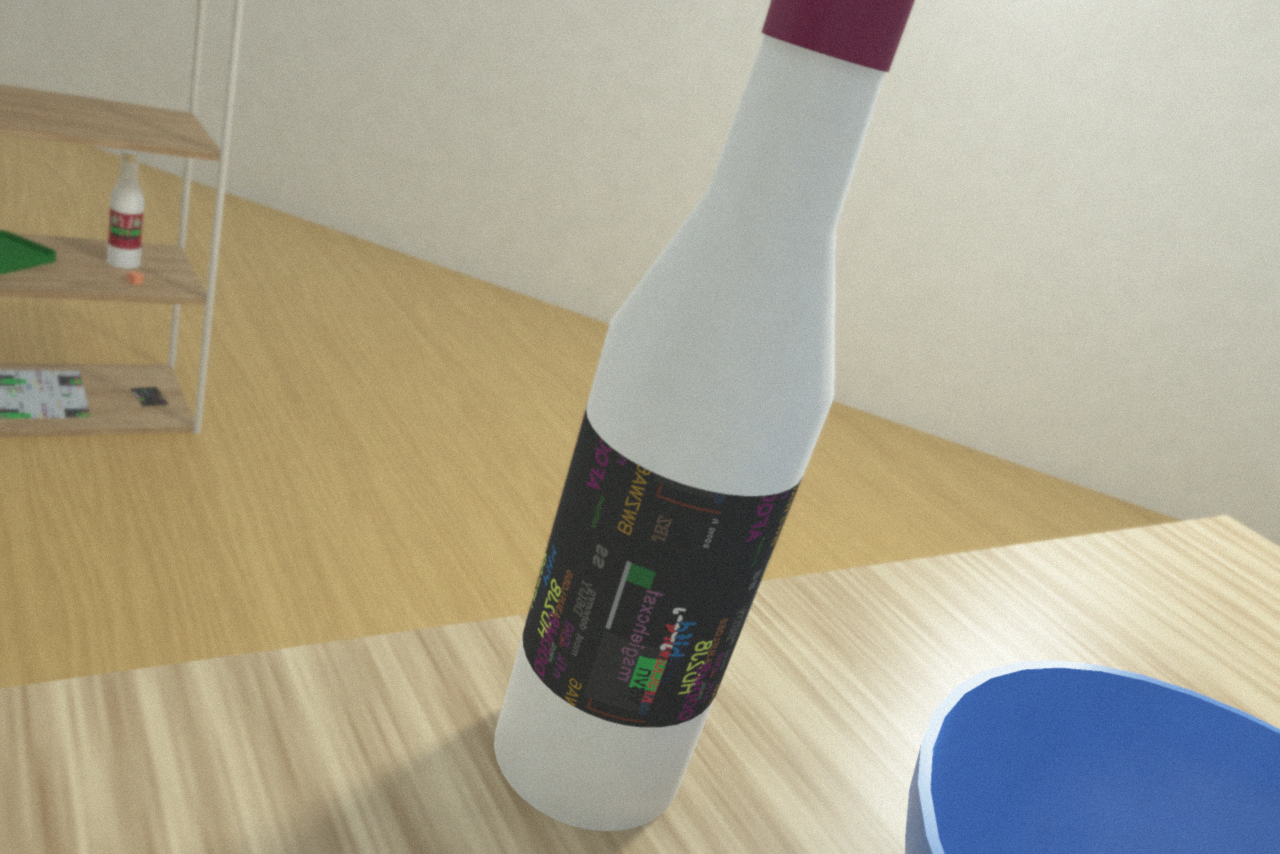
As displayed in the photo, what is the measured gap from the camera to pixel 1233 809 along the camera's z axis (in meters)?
0.304

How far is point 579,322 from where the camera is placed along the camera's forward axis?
3.375 metres

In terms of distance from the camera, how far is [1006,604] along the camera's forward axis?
47.3 centimetres

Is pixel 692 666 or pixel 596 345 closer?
pixel 692 666

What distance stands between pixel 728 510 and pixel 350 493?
1.941 meters

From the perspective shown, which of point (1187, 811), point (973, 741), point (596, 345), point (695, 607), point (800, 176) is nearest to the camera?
point (800, 176)

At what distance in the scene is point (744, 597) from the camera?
26.2cm

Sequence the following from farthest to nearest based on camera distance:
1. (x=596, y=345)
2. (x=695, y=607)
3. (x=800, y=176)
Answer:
(x=596, y=345) → (x=695, y=607) → (x=800, y=176)

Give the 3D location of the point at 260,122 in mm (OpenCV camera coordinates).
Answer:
(-1316, -1056, 3444)

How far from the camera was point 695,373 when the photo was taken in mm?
227

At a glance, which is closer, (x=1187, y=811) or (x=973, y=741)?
(x=973, y=741)

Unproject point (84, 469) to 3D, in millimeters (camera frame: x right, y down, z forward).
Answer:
(-1061, 81, 1897)

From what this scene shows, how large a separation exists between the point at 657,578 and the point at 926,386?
3.193 metres

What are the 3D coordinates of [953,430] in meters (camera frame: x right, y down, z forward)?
(1.050, 0.012, 3.328)

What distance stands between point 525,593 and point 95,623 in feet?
2.409

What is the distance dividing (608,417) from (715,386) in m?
0.031

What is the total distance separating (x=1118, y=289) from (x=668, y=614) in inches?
125.89

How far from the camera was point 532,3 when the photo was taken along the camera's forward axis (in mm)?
3109

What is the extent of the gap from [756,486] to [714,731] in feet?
0.430

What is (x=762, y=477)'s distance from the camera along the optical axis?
0.239m

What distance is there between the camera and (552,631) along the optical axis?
0.269 meters

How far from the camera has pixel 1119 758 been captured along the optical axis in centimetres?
30.9

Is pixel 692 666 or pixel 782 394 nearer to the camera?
pixel 782 394
